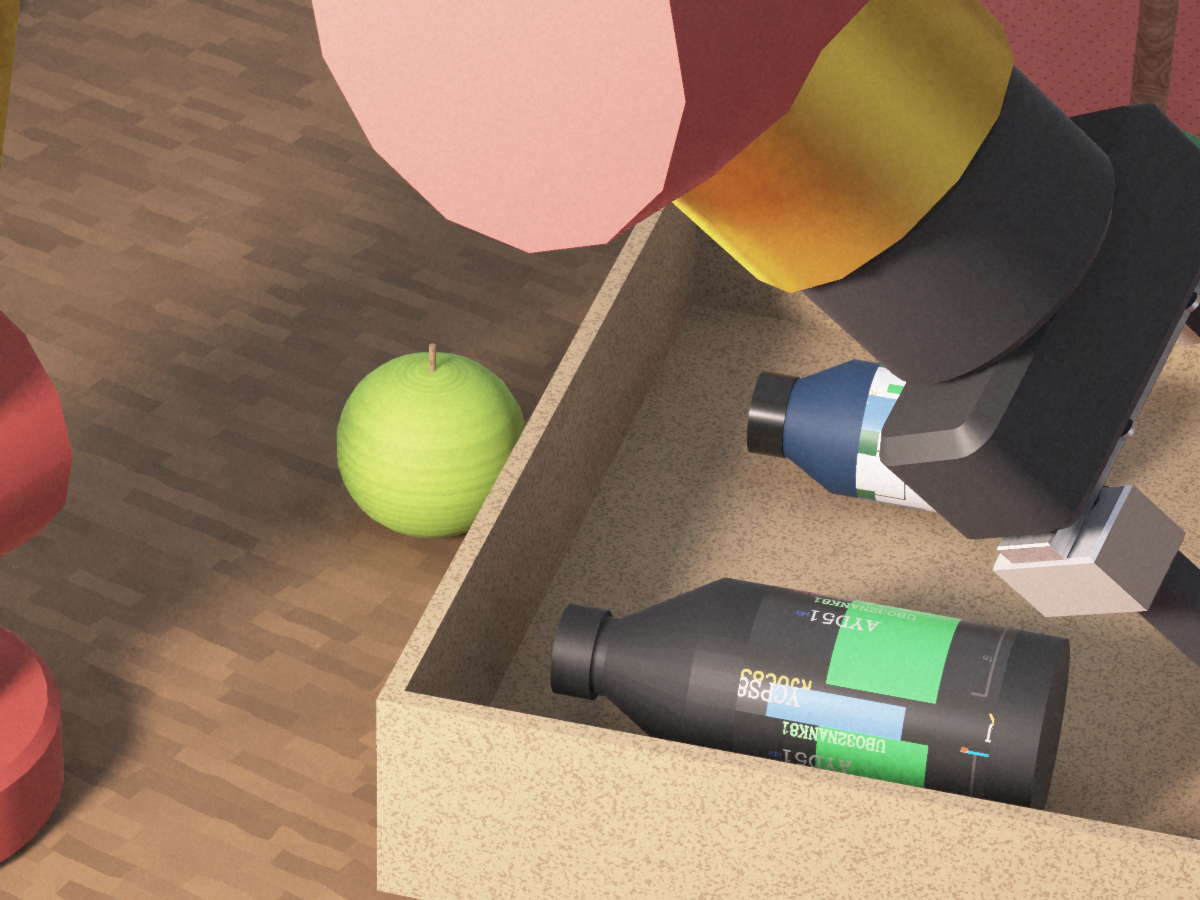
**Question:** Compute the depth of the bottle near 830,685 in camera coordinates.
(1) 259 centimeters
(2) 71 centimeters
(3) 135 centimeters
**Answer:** 3

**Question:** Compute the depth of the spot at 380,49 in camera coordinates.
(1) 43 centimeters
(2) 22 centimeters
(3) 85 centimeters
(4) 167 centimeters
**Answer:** 3

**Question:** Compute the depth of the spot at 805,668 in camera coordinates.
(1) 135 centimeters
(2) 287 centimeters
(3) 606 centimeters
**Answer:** 1

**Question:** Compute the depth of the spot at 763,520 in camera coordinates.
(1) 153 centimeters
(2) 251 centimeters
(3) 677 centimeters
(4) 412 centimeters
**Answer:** 1

